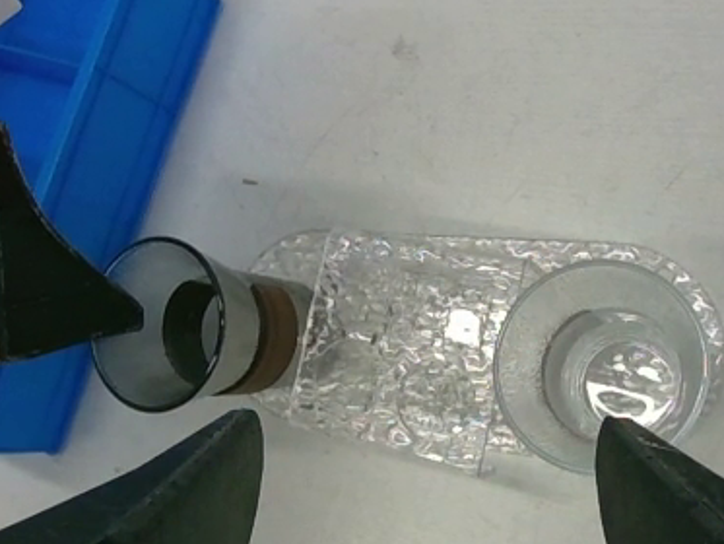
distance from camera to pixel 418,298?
About 441 mm from the camera.
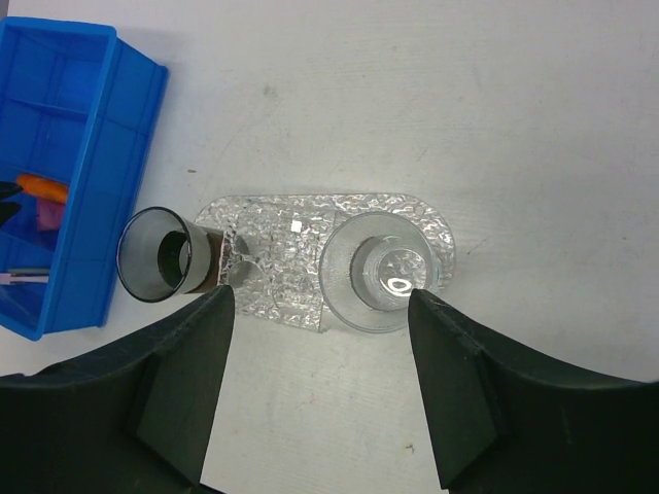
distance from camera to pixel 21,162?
About 537 mm from the camera.
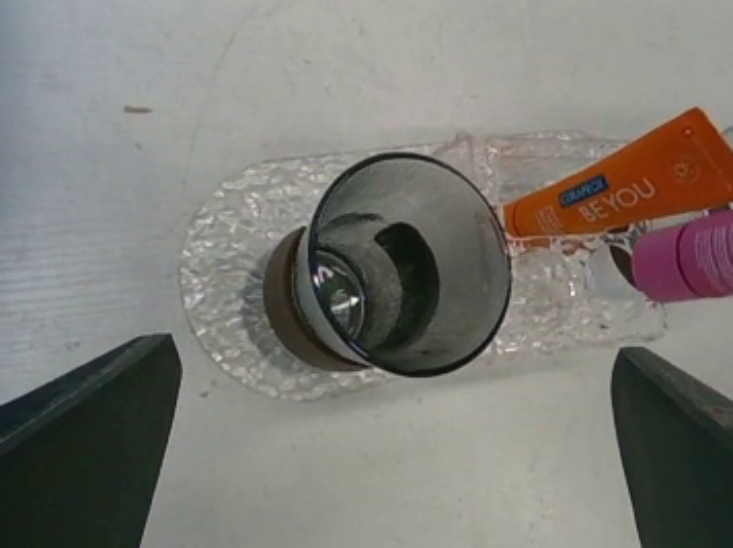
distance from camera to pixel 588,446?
About 449 mm from the camera.
